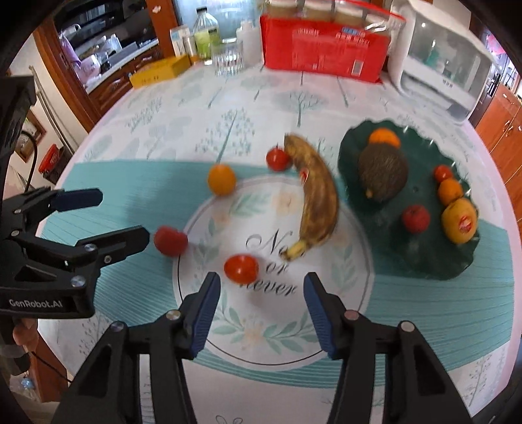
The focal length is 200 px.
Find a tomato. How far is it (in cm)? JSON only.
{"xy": [277, 159], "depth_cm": 21.5}
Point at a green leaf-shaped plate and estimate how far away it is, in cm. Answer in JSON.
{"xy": [424, 258], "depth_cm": 16.4}
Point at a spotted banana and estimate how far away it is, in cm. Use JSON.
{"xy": [315, 196], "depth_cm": 18.0}
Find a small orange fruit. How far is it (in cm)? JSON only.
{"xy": [222, 179], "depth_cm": 20.3}
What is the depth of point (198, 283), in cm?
18.3
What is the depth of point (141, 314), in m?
0.170
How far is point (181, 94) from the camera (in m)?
0.350
